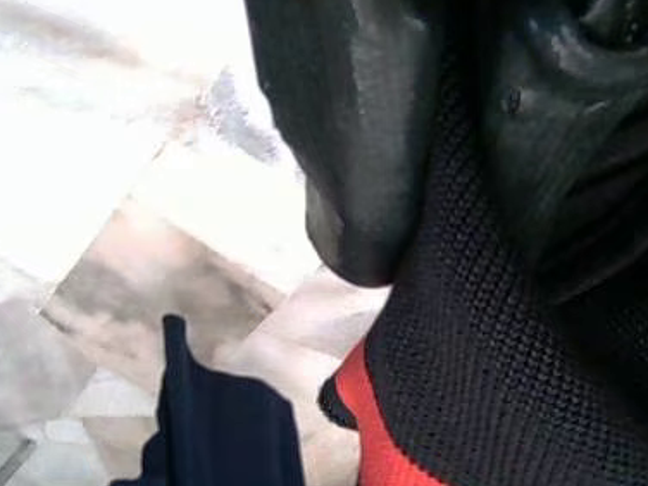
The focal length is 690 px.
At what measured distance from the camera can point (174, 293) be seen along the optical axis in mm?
1151

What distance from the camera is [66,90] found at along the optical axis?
914mm

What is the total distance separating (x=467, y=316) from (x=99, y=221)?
40.67 inches

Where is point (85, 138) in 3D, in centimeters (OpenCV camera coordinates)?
(-30.6, -13.2, 95.8)

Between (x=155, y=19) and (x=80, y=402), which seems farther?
(x=80, y=402)

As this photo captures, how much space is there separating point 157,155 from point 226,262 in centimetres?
21.0

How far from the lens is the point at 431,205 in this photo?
6.4cm

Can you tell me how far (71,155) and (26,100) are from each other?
0.279 feet

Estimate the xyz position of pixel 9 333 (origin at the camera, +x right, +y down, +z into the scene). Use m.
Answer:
(-0.512, 0.152, 1.188)

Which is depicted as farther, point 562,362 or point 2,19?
point 2,19

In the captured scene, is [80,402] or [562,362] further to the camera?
[80,402]

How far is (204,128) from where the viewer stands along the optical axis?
0.957 meters

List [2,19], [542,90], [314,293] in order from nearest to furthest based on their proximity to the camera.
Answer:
[542,90] < [2,19] < [314,293]

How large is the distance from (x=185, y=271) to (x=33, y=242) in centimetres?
21.5

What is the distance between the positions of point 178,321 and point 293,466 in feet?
0.948

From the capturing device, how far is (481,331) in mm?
63

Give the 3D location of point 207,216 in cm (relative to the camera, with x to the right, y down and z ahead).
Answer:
(-16.8, -3.7, 104.8)

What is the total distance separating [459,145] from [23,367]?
1324 millimetres

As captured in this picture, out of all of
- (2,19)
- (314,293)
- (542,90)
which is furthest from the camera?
(314,293)

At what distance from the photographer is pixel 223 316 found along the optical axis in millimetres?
1196

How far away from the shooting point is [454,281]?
2.54 inches

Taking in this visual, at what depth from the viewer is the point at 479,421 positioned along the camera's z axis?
7.0 centimetres

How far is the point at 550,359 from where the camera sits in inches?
2.43
